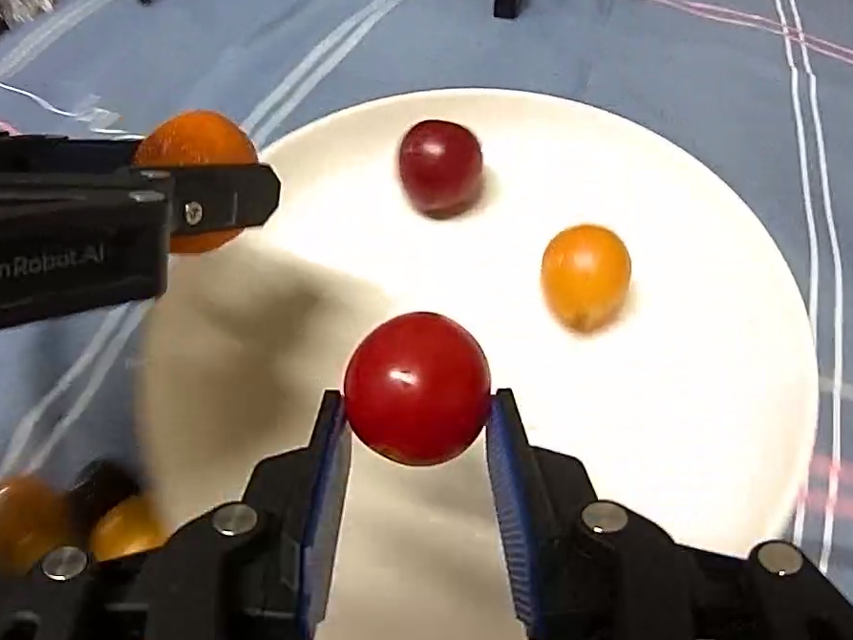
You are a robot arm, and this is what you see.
**Question:** A scanner reads this picture one horizontal line at a time, beginning with the bottom line. Which of the plum or the yellow fruit at pixel <585, 272> does it reach first?
[1] the plum
[2] the yellow fruit
**Answer:** [2]

**Question:** Suppose the plum gets packed so it sits right over the yellow fruit at pixel <585, 272>. In the photo, does the plum move right or left?
[1] right
[2] left
**Answer:** [1]

**Question:** Suppose the yellow fruit at pixel <585, 272> was accidentally set down in the red tomato at pixel <416, 386>'s spot. To return it, should it go left or right in this view?
[1] left
[2] right
**Answer:** [2]

**Question:** If the red tomato at pixel <416, 386> were perfectly sharp in this shot, would any blur on the yellow fruit at pixel <585, 272> come from it being behind the focus or in front of the focus?
[1] behind the focus
[2] in front of the focus
**Answer:** [1]

**Question:** After rotating the image 180 degrees, would the plum be shown higher than the red tomato at pixel <416, 386>?
[1] yes
[2] no
**Answer:** [2]

